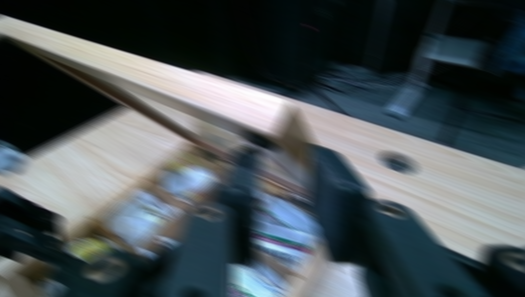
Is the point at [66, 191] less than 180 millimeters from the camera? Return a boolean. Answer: false
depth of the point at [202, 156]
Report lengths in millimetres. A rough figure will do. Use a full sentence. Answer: Measured from the camera, the point at [202, 156] is 356 millimeters away.
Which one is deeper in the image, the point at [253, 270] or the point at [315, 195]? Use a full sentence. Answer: Between the point at [315, 195] and the point at [253, 270], the object deeper in the scene is the point at [253, 270].
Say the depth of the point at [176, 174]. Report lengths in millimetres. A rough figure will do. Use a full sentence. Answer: Looking through the camera, the point at [176, 174] is about 345 millimeters away.
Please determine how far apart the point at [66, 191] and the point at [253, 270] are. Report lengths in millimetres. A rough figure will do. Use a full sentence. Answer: Measured in 3D, the distance from the point at [66, 191] to the point at [253, 270] is 345 millimeters.
